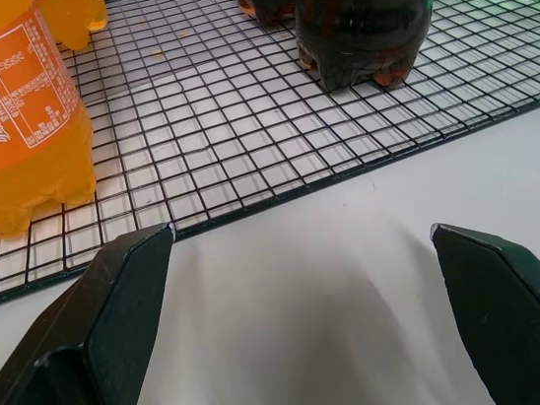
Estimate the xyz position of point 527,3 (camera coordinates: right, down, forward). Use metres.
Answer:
(0.174, -0.135, 0.264)

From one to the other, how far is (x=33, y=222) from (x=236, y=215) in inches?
3.36

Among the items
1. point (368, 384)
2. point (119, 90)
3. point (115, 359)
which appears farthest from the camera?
point (119, 90)

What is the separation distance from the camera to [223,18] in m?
0.288

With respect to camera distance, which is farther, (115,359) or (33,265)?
(33,265)

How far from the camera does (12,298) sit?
138mm

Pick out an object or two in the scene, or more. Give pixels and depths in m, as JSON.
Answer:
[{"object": "orange bottle", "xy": [16, 127], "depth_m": 0.127}]

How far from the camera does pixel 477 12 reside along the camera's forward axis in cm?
26.1

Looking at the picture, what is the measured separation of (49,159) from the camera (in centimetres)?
14.0

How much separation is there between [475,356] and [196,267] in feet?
0.306

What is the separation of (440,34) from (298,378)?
0.739ft

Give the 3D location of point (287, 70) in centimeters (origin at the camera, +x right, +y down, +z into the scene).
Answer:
(1.0, -7.7, 23.0)

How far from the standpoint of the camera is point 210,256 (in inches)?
5.69

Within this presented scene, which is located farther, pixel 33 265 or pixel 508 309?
pixel 33 265

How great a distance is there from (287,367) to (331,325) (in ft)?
0.063

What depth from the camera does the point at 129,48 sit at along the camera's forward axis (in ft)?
0.879

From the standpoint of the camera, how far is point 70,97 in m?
0.145

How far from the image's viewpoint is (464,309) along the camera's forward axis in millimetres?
88
